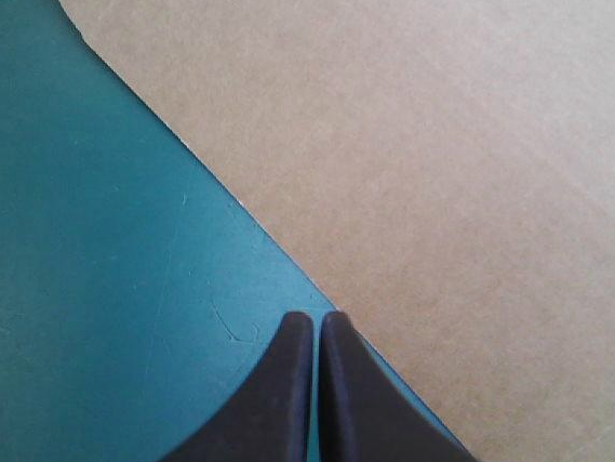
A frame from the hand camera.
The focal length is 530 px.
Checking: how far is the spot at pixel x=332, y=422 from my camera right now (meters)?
0.085 m
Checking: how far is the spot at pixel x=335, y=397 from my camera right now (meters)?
0.086 m
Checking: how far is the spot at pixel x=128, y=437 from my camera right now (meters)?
0.223 m
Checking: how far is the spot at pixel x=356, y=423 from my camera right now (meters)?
0.077 m
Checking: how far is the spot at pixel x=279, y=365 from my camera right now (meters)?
0.094 m
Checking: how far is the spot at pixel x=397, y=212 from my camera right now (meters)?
0.236 m
